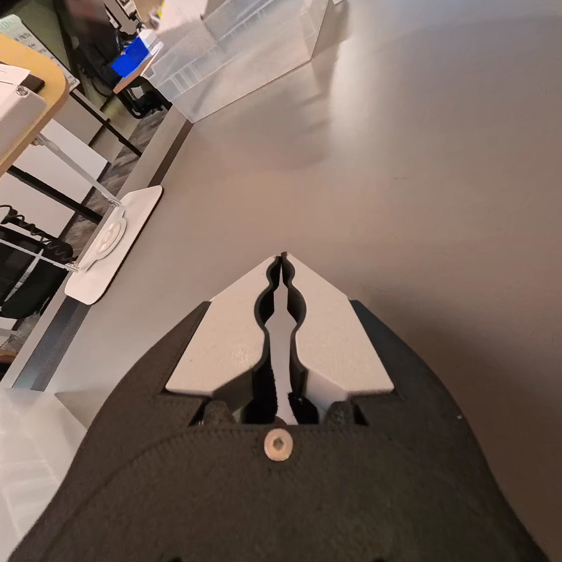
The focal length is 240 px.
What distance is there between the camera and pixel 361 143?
218mm

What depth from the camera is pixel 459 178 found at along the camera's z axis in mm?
159

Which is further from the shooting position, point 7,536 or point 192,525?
point 7,536

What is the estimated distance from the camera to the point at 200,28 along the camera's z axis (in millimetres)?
326

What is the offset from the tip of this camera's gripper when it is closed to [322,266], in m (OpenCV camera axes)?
(0.032, 0.004, 0.032)

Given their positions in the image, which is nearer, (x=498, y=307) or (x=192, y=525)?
(x=192, y=525)

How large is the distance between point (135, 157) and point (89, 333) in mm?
4253

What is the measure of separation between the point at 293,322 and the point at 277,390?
4.8 centimetres

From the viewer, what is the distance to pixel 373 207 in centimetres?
18.3

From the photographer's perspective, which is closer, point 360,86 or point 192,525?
point 192,525

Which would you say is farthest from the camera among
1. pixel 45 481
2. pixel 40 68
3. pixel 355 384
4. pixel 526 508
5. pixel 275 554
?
pixel 40 68

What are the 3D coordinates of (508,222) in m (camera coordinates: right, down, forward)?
(0.129, -0.033, 0.134)

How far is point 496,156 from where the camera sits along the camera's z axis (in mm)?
153

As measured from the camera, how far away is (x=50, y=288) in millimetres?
1382

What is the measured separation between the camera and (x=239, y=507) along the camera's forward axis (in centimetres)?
4.1

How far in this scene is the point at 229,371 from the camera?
6.8 cm

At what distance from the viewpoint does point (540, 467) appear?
0.09 m

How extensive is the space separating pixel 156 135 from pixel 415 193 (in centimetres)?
64.8

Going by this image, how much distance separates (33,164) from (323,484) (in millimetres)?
4982

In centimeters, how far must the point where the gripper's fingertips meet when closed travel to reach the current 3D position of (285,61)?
36.4

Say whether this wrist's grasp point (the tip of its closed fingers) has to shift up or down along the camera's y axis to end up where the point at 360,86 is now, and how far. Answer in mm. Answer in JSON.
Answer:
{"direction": "up", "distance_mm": 197}

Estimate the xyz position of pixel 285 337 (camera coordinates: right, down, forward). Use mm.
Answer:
(3, 41, 173)

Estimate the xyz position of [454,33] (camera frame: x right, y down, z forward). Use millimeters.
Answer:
(161, -230, 219)

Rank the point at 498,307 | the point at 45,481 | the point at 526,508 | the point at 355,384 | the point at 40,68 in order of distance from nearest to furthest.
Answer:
1. the point at 355,384
2. the point at 526,508
3. the point at 498,307
4. the point at 45,481
5. the point at 40,68

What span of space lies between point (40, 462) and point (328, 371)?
22.3cm

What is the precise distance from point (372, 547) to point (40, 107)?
0.49 meters

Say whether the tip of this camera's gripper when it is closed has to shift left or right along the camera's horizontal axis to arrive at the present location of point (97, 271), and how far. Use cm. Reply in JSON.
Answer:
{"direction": "left", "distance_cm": 30.3}
